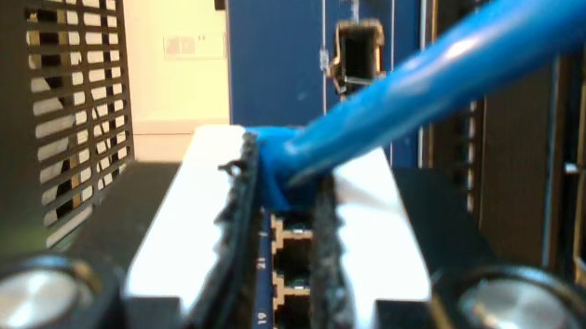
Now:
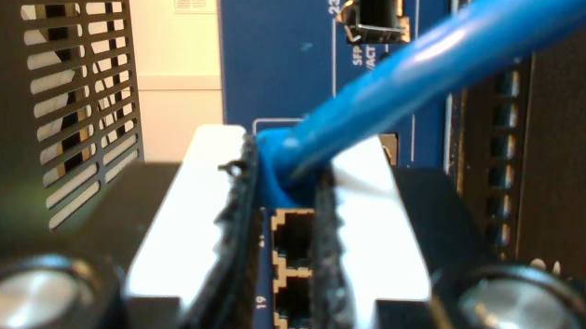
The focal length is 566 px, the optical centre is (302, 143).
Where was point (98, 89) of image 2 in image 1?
[96, 134]
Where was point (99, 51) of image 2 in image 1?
[97, 97]
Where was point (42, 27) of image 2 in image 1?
[47, 75]
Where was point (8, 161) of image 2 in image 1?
[13, 202]
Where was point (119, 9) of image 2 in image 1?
[117, 58]
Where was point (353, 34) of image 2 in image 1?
[340, 86]
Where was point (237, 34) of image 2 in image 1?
[243, 86]
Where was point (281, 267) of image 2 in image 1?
[280, 287]
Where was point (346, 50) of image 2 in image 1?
[334, 100]
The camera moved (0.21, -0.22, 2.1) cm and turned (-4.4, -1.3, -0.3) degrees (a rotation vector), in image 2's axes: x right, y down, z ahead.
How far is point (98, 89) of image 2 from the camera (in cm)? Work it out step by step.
Match in image 1: (96, 134)
Lens distortion: small
Without the rotation = (96, 134) rotated by (4.4, 1.3, 0.3) degrees = (110, 90)
Shift in x = 110 - 98 = 12 px
Pixels from centre = 110 - 302 = -192 px
Depth = (focal length * move right - pixels from centre * move ahead) / shift = (566 * 0.21 - (-192) * 2.1) / 12 = (118.86 - (-403.2)) / 12 = 522.06 / 12 = 43.5 cm
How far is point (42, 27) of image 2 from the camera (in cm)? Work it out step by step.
Match in image 1: (47, 75)
Lens distortion: small
Without the rotation = (47, 75) rotated by (4.4, 1.3, 0.3) degrees = (60, 30)
Shift in x = 60 - 42 = 18 px
Pixels from centre = 60 - 302 = -242 px
Depth = (focal length * move right - pixels from centre * move ahead) / shift = (566 * 0.21 - (-242) * 2.1) / 18 = (118.86 - (-508.2)) / 18 = 627.06 / 18 = 34.8 cm
